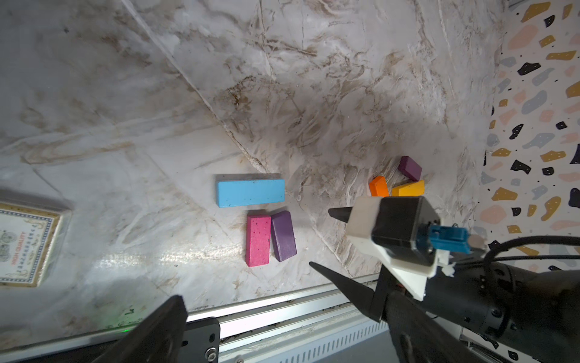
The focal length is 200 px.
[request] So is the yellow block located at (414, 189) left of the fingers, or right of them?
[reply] Looks like right.
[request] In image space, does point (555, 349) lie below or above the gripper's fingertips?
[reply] In the 2D image, point (555, 349) is below the gripper's fingertips.
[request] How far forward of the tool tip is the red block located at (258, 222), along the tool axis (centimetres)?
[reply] Around 14.9 cm forward.
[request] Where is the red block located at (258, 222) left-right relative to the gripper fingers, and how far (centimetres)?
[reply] 3.5 cm to the left, more or less.
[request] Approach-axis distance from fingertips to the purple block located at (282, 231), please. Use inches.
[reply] About 6.3 in, forward only.
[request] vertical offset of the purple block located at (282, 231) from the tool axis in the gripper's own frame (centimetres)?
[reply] Move 8.6 cm down.
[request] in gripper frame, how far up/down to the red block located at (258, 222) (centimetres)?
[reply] The up/down move of the end effector in its own frame that lines it up with the red block located at (258, 222) is 6.4 cm down.
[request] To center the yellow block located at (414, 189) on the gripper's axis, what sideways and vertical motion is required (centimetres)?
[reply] The gripper should go 26.6 cm to the right and 10.6 cm down.
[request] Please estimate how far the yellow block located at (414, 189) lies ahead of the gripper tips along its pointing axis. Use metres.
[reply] 0.313 m forward.
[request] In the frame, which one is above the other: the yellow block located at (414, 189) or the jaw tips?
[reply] The yellow block located at (414, 189) appears above the jaw tips in the frame.
